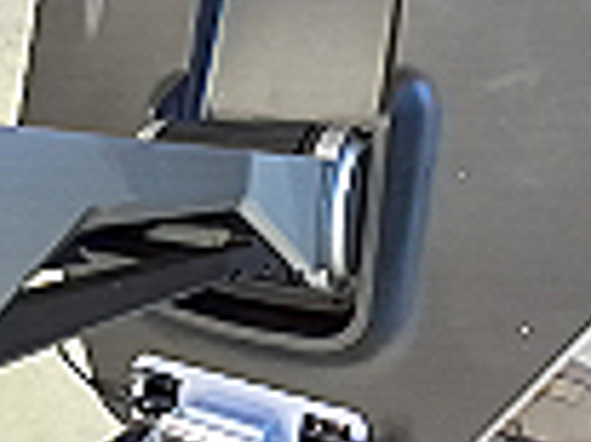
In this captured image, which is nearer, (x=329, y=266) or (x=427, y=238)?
(x=329, y=266)

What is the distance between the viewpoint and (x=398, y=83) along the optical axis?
403 millimetres

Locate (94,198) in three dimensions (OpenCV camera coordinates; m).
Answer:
(-0.063, -0.007, 0.158)

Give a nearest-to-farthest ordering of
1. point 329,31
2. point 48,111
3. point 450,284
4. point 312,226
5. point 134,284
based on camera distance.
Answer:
point 134,284, point 312,226, point 450,284, point 329,31, point 48,111

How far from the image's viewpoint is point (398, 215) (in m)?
0.383

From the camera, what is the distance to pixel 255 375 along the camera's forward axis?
44.1 cm

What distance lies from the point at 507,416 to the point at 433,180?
16.8 cm

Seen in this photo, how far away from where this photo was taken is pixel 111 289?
7.24 inches

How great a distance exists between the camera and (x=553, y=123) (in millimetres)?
371

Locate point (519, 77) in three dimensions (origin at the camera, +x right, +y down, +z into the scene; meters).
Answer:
(0.157, -0.102, 0.379)

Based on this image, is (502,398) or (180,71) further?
(180,71)

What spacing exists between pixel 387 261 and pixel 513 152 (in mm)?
116

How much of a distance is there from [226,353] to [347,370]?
0.111 metres

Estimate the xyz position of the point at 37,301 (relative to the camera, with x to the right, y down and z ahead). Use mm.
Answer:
(-81, 25, 157)

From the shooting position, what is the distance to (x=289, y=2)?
49.2 centimetres

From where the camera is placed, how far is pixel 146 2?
0.506m

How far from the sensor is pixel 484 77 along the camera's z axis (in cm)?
38.6

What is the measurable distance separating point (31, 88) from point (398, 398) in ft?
1.608

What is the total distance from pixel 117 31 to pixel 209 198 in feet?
1.235

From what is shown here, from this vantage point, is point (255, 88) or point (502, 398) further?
point (255, 88)

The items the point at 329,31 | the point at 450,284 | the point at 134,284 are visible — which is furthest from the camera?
the point at 329,31

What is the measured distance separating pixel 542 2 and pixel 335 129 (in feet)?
0.568

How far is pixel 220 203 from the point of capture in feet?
0.771
